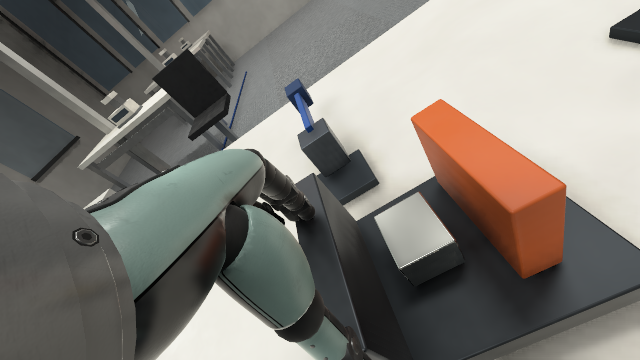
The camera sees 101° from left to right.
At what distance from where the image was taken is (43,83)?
9.110 ft

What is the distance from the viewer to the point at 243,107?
3.613 meters

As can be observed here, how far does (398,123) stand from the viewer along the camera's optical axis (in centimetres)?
44.2

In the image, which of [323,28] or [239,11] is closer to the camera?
[323,28]

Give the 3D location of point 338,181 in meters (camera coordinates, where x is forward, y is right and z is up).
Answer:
(0.411, 0.028, -0.002)

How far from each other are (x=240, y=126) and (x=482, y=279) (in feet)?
10.729

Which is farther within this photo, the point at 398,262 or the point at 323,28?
the point at 323,28

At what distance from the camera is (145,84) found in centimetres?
602.0

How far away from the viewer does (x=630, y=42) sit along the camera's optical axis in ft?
1.011

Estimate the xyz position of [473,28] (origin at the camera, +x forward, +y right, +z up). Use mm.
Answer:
(492, 282, 279)

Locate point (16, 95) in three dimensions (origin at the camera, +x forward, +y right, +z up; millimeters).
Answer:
(4391, -4980, 1386)

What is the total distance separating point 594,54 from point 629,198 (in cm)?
20.9

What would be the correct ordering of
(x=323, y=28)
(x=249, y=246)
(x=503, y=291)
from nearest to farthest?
(x=249, y=246), (x=503, y=291), (x=323, y=28)

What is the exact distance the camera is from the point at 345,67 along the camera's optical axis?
0.692 meters

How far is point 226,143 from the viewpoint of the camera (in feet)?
10.219

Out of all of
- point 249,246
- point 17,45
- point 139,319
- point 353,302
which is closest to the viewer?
point 139,319

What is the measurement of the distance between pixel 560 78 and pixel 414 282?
0.318 meters

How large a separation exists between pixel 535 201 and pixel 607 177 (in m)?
0.177

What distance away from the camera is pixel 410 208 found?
0.242 meters

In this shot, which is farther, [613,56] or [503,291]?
[613,56]

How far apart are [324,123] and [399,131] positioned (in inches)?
4.89

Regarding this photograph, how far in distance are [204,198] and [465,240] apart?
0.234 meters

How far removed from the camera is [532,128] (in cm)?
30.8
